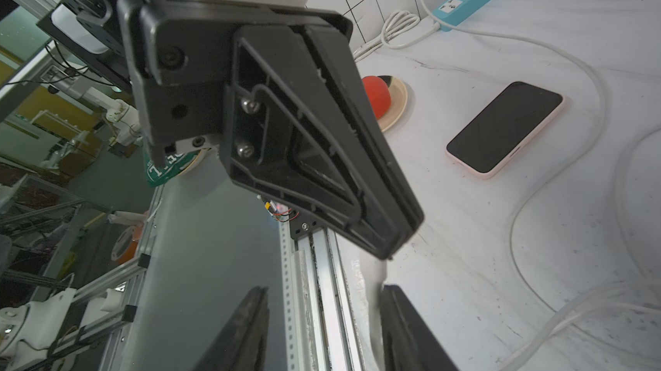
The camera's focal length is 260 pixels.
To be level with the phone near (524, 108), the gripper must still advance 29.9 cm.
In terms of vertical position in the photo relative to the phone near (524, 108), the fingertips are further down.
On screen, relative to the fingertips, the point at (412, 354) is lower.
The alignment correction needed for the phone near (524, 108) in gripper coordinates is 28.4 cm right and 2.7 cm down.
